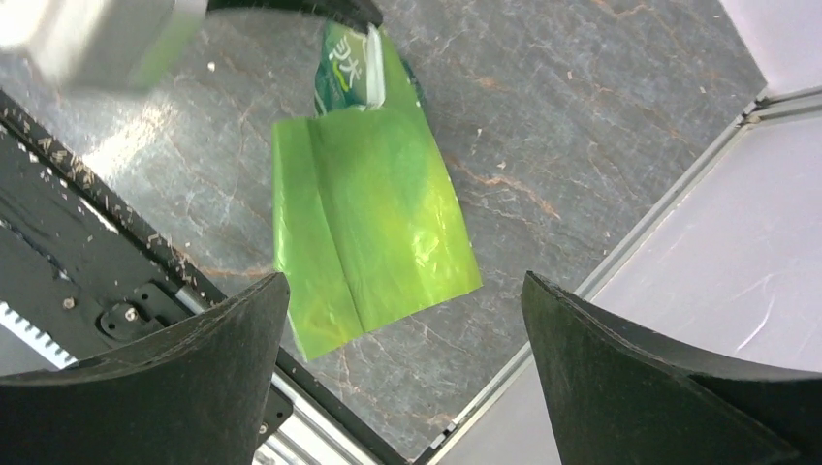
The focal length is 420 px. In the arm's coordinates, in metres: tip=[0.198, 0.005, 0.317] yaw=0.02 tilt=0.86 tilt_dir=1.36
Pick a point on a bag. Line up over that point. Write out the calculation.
Bag: at (368, 214)
Going straight down, the gripper lands at: (364, 257)
Error right in the picture ≈ 0.003 m
Error up in the picture ≈ 0.024 m
Picture right, in the arm's axes = (cos(yaw), sin(yaw)) = (cos(0.02), sin(0.02)) = (1.000, 0.020)
Picture up, in the arm's axes = (-sin(yaw), cos(yaw)) = (-0.020, 1.000)
Move = error right * picture right + error up * picture up = 0.003 * (1.000, 0.020) + 0.024 * (-0.020, 1.000) = (0.003, 0.024) m
New position = tip + move = (0.198, 0.005) + (0.003, 0.024) = (0.201, 0.029) m
Length of the move = sqrt(0.003^2 + 0.024^2) = 0.024 m
Lined up before the move (within 0.02 m)? 0.024 >= 0.02, so no
